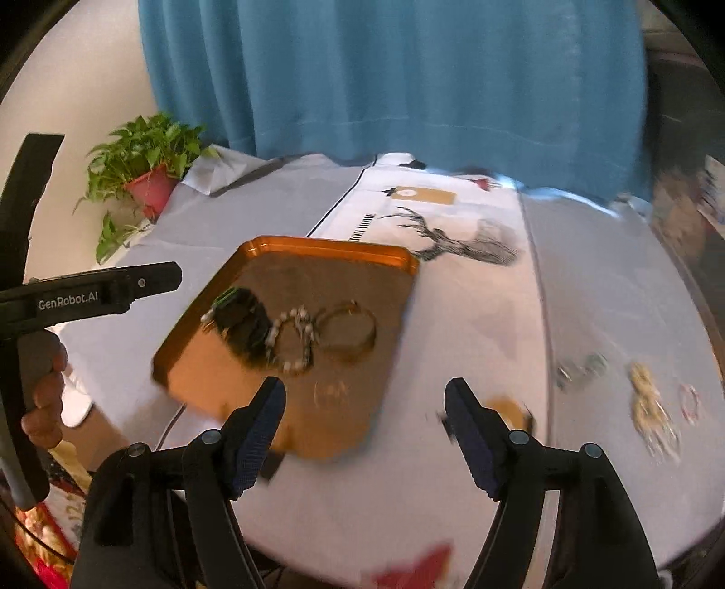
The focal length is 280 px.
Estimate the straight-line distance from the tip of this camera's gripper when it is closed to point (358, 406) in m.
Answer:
0.096

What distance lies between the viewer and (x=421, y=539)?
13.6 centimetres

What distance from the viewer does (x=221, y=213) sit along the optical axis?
1.707ft

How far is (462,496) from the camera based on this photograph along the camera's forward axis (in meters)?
0.154

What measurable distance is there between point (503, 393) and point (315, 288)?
22.7 centimetres

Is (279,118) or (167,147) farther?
(279,118)

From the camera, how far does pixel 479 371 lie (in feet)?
0.733

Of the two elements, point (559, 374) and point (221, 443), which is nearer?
point (221, 443)

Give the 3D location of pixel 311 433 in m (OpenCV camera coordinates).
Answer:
(-0.041, 0.100, 0.201)

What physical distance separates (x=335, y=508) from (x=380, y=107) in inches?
26.53

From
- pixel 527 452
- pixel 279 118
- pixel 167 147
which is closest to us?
pixel 527 452

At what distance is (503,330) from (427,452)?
5.56 inches

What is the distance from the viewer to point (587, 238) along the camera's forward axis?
34.5 cm

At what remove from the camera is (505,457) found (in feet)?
0.209

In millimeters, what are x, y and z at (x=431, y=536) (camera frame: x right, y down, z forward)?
(46, 155, 137)

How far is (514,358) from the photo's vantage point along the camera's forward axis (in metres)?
0.226

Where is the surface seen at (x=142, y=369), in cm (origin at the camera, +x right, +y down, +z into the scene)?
(-27.1, 7.6, 25.6)

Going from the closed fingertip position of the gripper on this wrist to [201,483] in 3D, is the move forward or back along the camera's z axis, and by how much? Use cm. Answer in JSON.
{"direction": "back", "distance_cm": 7.8}

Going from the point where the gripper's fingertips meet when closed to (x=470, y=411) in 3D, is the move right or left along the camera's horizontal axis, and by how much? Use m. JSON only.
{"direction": "right", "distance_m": 0.035}

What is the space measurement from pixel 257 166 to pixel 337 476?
0.695 metres

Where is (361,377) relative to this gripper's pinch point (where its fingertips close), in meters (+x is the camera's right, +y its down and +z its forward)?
(-0.003, 0.024, 0.104)

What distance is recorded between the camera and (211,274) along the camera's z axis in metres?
0.367

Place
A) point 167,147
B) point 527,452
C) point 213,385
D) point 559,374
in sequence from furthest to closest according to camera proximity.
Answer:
point 167,147, point 213,385, point 559,374, point 527,452

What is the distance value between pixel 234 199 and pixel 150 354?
1.403 ft

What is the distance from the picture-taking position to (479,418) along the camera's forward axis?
80 mm

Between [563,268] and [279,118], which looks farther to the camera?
[279,118]

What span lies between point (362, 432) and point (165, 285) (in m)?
0.174
